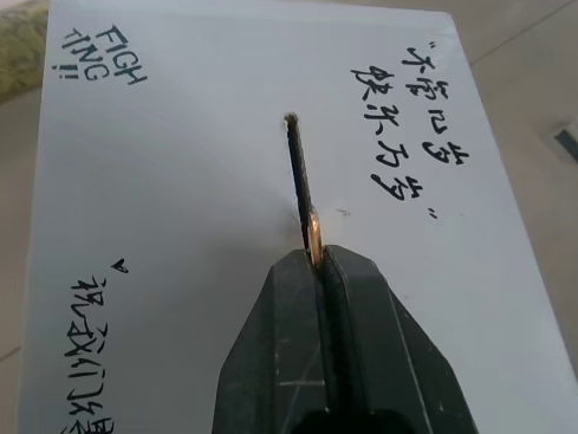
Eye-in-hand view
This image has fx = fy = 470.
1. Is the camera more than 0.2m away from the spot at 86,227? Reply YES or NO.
NO.
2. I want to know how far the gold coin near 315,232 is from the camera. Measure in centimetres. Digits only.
10.9
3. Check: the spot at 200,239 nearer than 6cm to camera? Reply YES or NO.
NO.
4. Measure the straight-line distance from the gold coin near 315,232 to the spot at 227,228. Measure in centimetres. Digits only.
2.1
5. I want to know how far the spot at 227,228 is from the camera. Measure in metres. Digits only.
0.110
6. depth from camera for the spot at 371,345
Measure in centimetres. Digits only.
6.5
